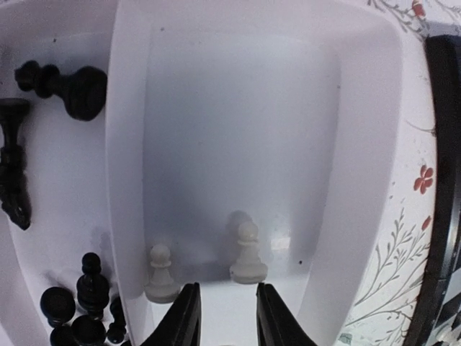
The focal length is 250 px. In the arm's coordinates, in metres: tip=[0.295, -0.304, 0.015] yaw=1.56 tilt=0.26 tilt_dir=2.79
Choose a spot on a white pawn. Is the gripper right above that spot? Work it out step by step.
White pawn: at (248, 269)
Going straight down, the gripper lands at: (227, 279)
Offset right in the image ≈ 0.009 m
Offset up in the image ≈ 0.009 m
Image right, in the arm's axes = (cos(yaw), sin(yaw)) = (cos(1.56), sin(1.56)) = (0.011, 1.000)
Image up, in the arm's axes = (-sin(yaw), cos(yaw)) = (-1.000, 0.011)
Move = offset right × image right + offset up × image up = 0.009 × (0.011, 1.000) + 0.009 × (-1.000, 0.011) = (-0.009, 0.009) m
New position = tip + move = (0.295, -0.304) + (-0.009, 0.009) = (0.286, -0.295) m
Distance to move = √((-0.009)² + 0.009²) = 0.013 m
Lined up (within 0.02 m)? 0.013 < 0.02, so yes
